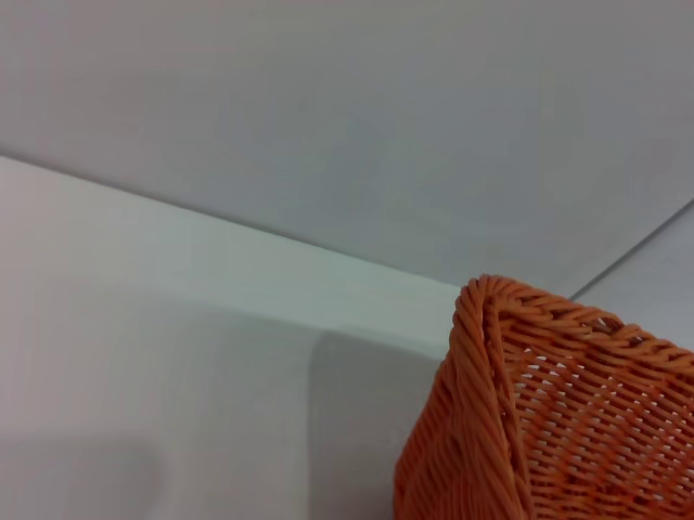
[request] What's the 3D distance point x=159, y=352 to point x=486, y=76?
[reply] around 7.1 inches
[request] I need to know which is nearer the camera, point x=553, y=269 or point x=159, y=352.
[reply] point x=159, y=352
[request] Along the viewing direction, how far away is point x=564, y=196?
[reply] around 13.9 inches
